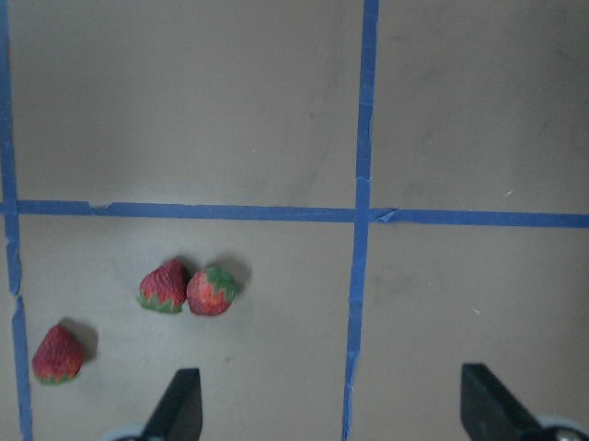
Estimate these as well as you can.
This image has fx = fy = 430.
What's the distance from my viewpoint to the spot at pixel [194, 326]? Answer in cm. Reply in plain English.

The spot at pixel [194, 326] sits 31.1 centimeters from the camera.

What's the camera depth reading for the spot at pixel [269, 117]? Answer in cm. Reply in plain English.

Looking through the camera, the spot at pixel [269, 117] is about 28.7 centimeters away.

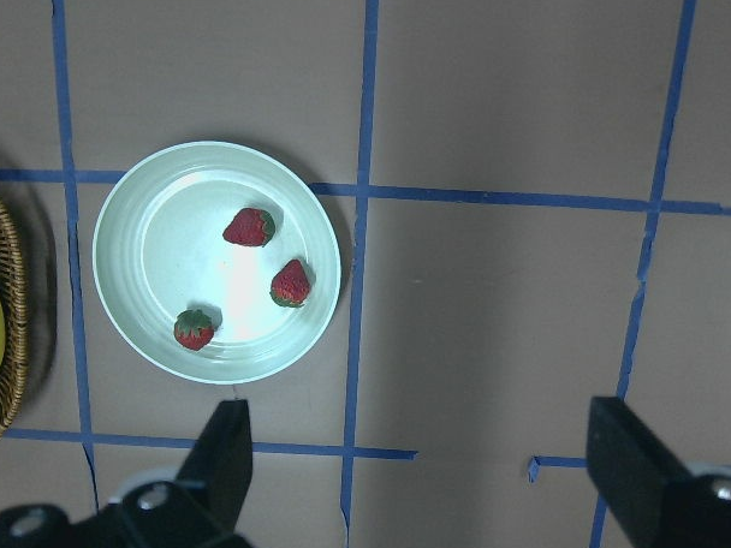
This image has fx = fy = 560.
What's the distance from my viewpoint to the spot at pixel [408, 25]? Answer in cm. Reply in plain English.

The spot at pixel [408, 25] sits 42.5 centimeters from the camera.

What's the camera depth reading for the spot at pixel [462, 474]? Answer in cm. Reply in plain English.

Looking through the camera, the spot at pixel [462, 474] is about 51.2 centimeters away.

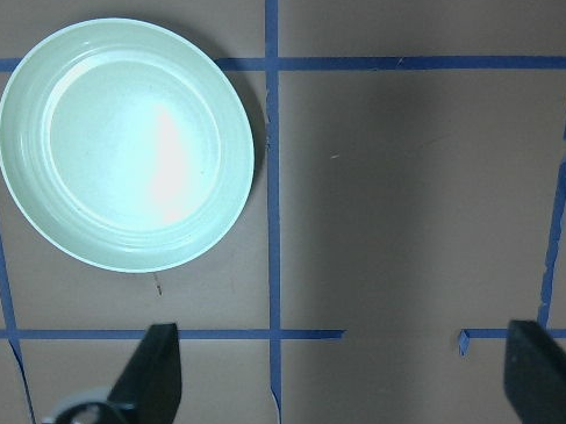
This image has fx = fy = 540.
What's the distance from my viewpoint to the spot at pixel [352, 136]? Answer in cm. Reply in plain English.

The spot at pixel [352, 136] sits 43.3 centimeters from the camera.

What's the camera depth reading for the spot at pixel [230, 375]? Answer in cm. Reply in plain English.

Looking through the camera, the spot at pixel [230, 375] is about 50.5 centimeters away.

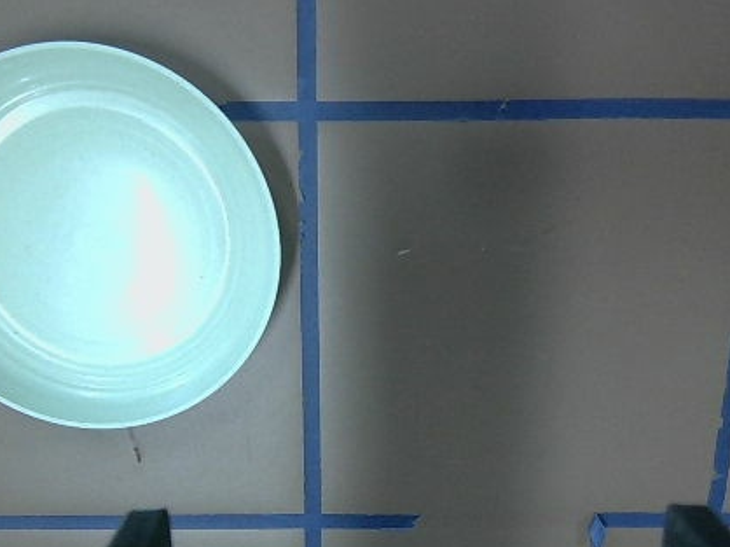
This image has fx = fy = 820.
What's the distance from my viewpoint to the spot at pixel [530, 287]? Answer in cm. Reply in plain English.

The spot at pixel [530, 287] sits 44.3 centimeters from the camera.

What's the camera depth reading for the spot at pixel [402, 14]? Answer in cm. Reply in plain English.

Looking through the camera, the spot at pixel [402, 14] is about 41.1 centimeters away.

